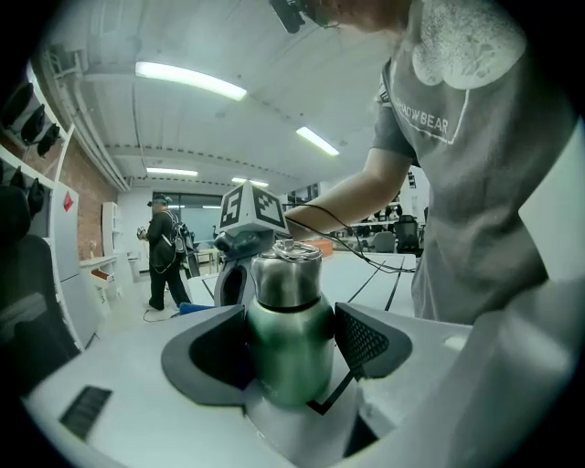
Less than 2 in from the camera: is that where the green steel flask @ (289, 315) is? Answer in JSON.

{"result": false}

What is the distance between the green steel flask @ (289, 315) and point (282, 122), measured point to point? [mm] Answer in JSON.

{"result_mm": 2762}

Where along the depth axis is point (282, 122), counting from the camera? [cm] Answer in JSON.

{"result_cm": 199.1}

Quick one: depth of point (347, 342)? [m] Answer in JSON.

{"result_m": 0.087}

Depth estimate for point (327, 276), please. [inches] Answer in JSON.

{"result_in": 16.7}

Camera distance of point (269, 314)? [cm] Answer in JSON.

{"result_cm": 8.9}

